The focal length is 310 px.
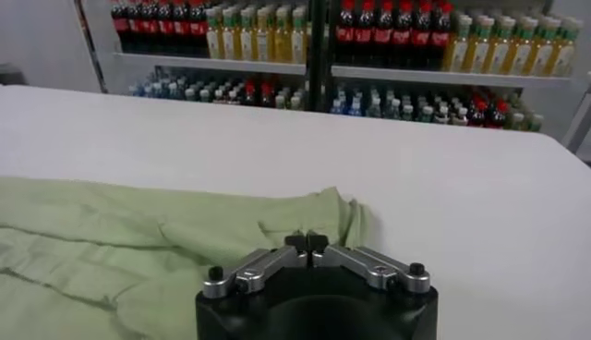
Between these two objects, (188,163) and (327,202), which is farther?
(188,163)

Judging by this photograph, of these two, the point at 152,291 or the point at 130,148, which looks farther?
the point at 130,148

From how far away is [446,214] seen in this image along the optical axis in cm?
35.7

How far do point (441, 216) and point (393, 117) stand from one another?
3.319 feet

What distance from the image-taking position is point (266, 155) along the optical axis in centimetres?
46.0

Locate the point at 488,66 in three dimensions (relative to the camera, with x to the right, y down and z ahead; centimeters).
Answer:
(72.4, -40.6, 115.6)

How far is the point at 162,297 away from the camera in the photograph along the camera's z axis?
25.6cm

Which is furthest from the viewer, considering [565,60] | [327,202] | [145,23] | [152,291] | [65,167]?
[145,23]

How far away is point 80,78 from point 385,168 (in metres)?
2.543

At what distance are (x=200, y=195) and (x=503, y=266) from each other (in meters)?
0.335

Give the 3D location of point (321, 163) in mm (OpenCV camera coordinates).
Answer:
(33, -14, 446)

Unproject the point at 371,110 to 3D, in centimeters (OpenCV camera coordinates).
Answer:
(30.8, -26.8, 129.3)

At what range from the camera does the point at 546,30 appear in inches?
42.29

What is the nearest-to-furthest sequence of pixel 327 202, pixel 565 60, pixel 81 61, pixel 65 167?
pixel 327 202 → pixel 65 167 → pixel 565 60 → pixel 81 61

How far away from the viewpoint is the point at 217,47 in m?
1.295

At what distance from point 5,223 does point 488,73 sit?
4.623ft

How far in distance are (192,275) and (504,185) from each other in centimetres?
40.5

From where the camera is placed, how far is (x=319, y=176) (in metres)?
0.418

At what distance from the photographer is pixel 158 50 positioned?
4.437ft

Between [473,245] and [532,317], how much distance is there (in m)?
0.081

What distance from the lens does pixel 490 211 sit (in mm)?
365

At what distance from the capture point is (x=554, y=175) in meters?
0.433

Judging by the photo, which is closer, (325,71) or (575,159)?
(575,159)
